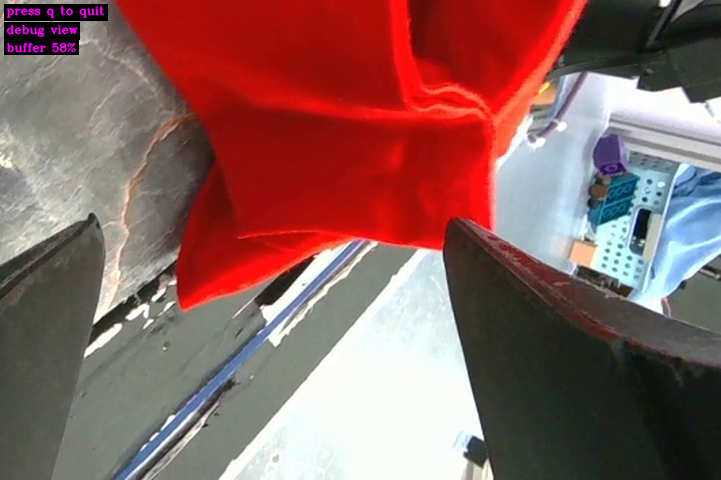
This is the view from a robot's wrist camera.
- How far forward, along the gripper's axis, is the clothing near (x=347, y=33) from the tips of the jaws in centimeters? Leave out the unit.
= 2.5
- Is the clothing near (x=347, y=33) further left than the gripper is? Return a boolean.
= false
